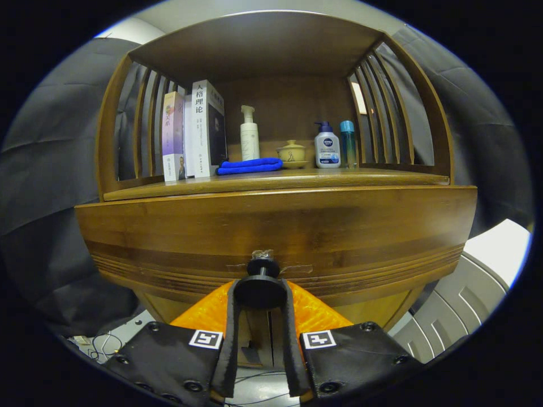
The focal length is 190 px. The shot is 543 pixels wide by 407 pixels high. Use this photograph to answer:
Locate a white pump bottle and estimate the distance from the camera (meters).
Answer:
(249, 134), 0.422 meters

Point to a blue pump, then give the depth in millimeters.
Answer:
(326,146), 430 millimeters

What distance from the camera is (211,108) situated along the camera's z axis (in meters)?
0.367

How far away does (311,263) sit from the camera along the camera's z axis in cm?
16.3

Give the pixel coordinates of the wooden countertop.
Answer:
(379, 177)

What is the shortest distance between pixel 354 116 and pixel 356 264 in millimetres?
534

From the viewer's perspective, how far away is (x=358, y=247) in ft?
0.515

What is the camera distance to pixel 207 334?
0.202 ft

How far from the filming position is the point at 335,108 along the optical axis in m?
0.486

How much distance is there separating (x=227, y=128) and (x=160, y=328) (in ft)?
1.871

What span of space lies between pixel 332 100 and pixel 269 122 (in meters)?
0.226

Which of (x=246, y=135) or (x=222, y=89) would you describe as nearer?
(x=246, y=135)

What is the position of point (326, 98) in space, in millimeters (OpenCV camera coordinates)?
(176, -383, 480)

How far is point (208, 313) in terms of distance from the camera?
0.086 m

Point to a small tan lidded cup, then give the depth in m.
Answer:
(292, 152), 0.437 m

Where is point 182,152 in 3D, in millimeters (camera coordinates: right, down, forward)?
(-198, -135, 371)

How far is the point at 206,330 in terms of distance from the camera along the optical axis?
68mm

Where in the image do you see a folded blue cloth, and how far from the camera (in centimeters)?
[249,166], 38.1 centimeters

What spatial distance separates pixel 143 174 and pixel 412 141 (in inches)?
22.82

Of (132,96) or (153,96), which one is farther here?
(132,96)

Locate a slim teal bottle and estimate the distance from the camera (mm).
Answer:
(348, 143), 428 mm

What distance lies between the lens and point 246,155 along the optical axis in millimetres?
433

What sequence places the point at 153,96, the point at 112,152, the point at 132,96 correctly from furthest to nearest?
the point at 132,96
the point at 153,96
the point at 112,152
